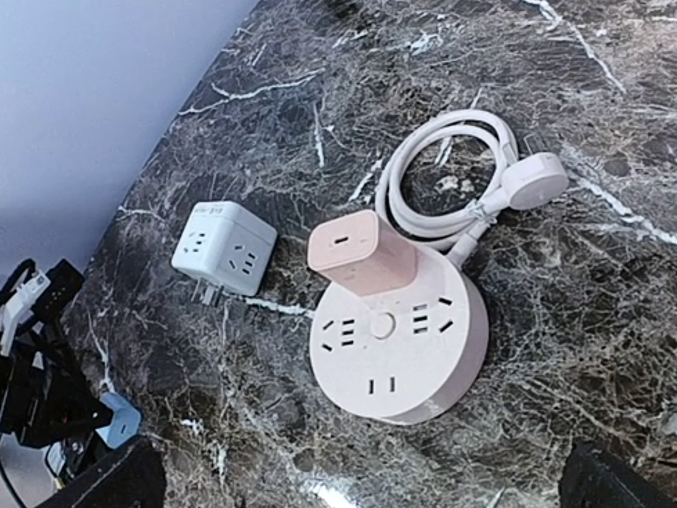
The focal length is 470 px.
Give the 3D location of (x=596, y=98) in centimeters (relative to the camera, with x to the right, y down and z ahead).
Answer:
(16.3, -9.8, 26.0)

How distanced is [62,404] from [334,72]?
1.271 ft

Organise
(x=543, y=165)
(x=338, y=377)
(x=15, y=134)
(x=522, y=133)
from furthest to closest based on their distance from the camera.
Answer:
1. (x=15, y=134)
2. (x=522, y=133)
3. (x=338, y=377)
4. (x=543, y=165)

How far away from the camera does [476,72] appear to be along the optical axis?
33.1cm

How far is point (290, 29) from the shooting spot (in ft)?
1.819

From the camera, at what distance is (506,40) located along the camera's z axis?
32.7cm

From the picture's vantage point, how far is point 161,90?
67.1 centimetres

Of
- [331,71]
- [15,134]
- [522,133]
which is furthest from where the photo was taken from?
[15,134]

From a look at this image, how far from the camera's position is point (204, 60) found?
2.301 feet

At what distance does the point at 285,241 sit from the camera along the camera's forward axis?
0.377 meters

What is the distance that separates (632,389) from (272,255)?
0.278 metres

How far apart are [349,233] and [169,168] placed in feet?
1.383

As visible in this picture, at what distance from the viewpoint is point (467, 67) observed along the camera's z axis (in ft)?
1.115

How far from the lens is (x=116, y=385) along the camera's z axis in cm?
44.5

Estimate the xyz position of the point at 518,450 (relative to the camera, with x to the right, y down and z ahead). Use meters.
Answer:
(0.087, 0.098, 0.209)

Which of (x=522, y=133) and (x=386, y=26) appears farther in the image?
(x=386, y=26)

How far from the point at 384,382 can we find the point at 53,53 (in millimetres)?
630

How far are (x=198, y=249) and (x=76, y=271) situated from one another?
0.385 feet

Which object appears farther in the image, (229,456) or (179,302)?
(179,302)

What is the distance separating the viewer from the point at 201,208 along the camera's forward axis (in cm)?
36.5

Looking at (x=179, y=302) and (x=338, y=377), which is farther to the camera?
(x=179, y=302)

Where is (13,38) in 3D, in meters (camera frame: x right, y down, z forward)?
(-0.452, -0.288, 0.501)

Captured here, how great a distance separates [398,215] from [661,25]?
0.231 meters
